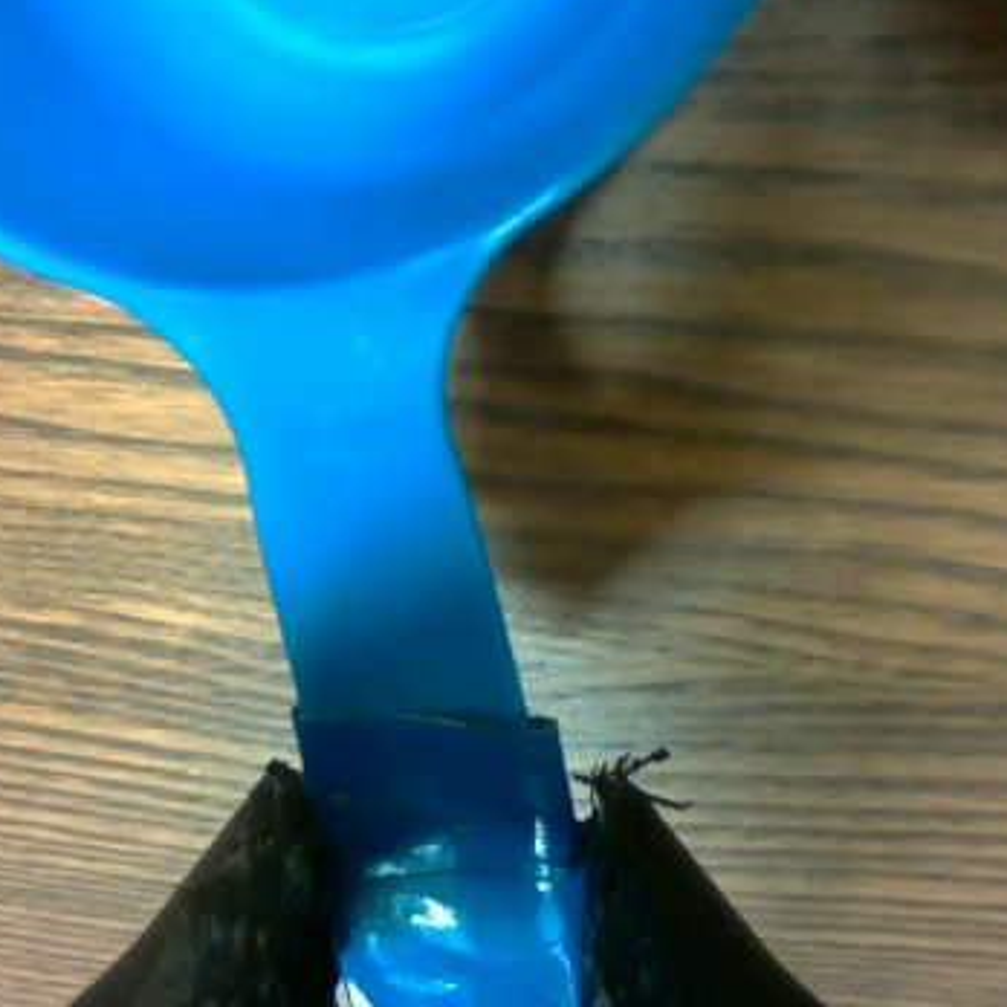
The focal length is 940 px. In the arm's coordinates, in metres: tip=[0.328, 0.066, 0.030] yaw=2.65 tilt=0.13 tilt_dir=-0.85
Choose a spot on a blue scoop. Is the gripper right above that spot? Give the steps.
Blue scoop: at (253, 143)
Where the gripper would land: (479, 826)
Offset right in the picture ≈ -0.022 m
Offset up in the picture ≈ 0.065 m
Picture right, in the arm's axes = (cos(yaw), sin(yaw)) = (cos(2.65), sin(2.65)) = (-0.882, 0.472)
Picture up, in the arm's axes = (-sin(yaw), cos(yaw)) = (-0.472, -0.882)
Move = offset right × picture right + offset up × picture up = -0.022 × (-0.882, 0.472) + 0.065 × (-0.472, -0.882) = (-0.011, -0.068) m
Target = tip + move = (0.328, 0.066) + (-0.011, -0.068) = (0.317, -0.002) m
Distance to move = √((-0.011)² + (-0.068)²) = 0.069 m
Lined up (within 0.02 m)? 0.069 ≥ 0.02, so no
